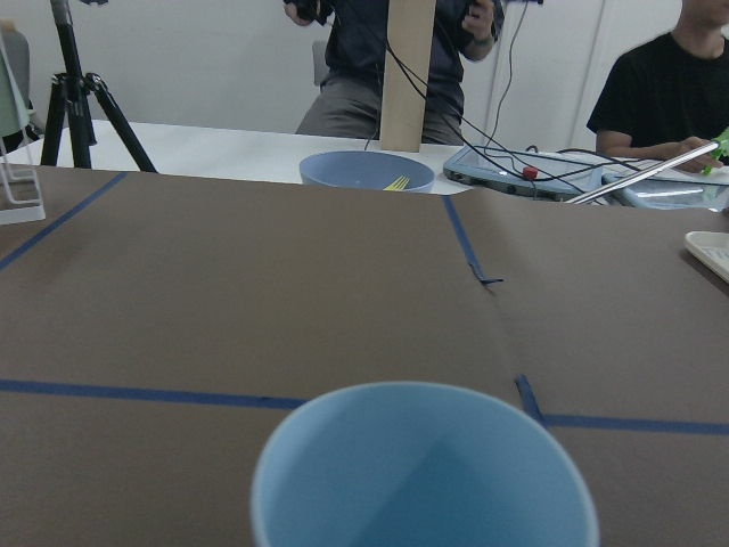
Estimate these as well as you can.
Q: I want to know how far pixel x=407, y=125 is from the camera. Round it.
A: 47 inches
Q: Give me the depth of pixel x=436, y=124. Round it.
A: 59 inches
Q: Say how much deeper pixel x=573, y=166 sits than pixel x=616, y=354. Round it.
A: 28 inches
